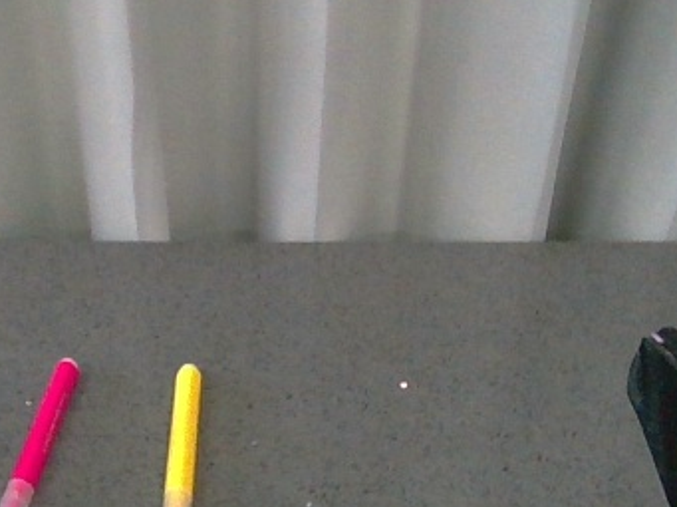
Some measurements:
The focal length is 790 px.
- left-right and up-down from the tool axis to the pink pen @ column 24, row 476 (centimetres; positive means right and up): [-12.3, -29.3]
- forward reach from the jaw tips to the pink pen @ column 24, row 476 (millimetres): 217
